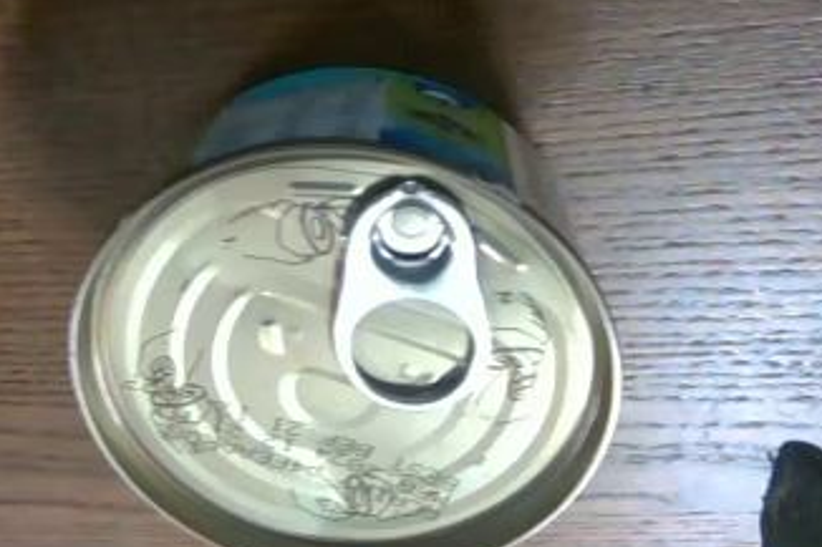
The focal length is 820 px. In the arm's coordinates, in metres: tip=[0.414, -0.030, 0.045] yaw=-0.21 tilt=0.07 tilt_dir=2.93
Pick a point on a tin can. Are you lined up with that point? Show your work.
Tin can: pixel (346, 364)
Where the gripper would land: (358, 372)
Error right in the picture ≈ -0.001 m
Error up in the picture ≈ 0.002 m
Picture right, in the arm's axes = (cos(yaw), sin(yaw)) = (cos(-0.21), sin(-0.21)) = (0.978, -0.208)
Picture up, in the arm's axes = (-sin(yaw), cos(yaw)) = (0.208, 0.978)
Move = error right × picture right + error up × picture up = -0.001 × (0.978, -0.208) + 0.002 × (0.208, 0.978) = (-0.001, 0.002) m
Goal = tip + move = (0.414, -0.030) + (-0.001, 0.002) = (0.413, -0.028) m
Distance to move = √((-0.001)² + 0.002²) = 0.002 m
Lined up (within 0.02 m)? 0.002 < 0.02, so yes
